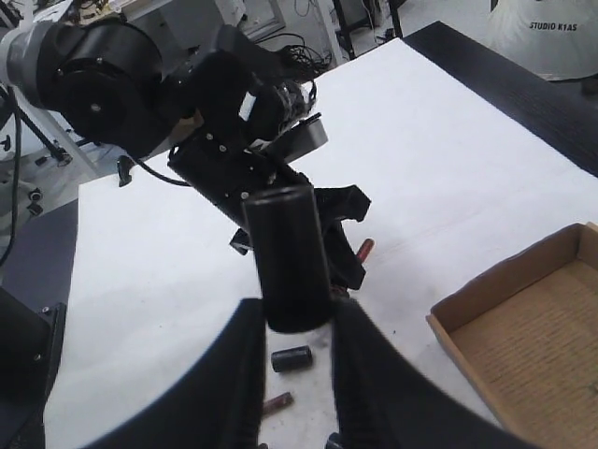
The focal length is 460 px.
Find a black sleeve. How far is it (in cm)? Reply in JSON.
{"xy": [285, 253], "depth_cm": 11.0}
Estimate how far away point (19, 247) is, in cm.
72.1
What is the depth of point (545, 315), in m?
0.369
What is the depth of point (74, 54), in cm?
28.8
